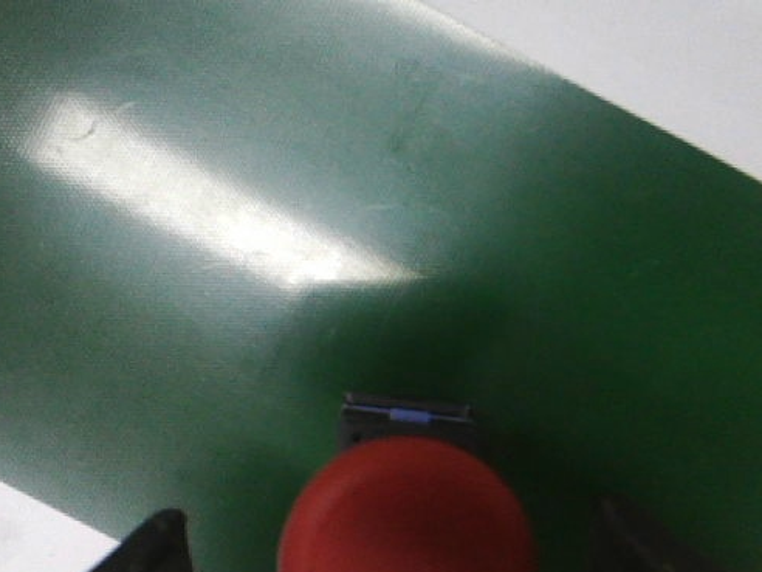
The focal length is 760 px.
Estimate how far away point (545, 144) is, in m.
0.181
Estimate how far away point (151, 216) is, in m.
0.183
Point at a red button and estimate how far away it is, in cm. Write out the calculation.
Location: (406, 561)
Opposite edges: (279, 568), (535, 568)
Apparent span = 535 - 279 = 256 px
Physical span ≈ 4.0 cm
Distance from the camera = focal length × physical span / apparent span = 760 × 4.0 / 256 = 11.9 cm
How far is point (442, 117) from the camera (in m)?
0.180
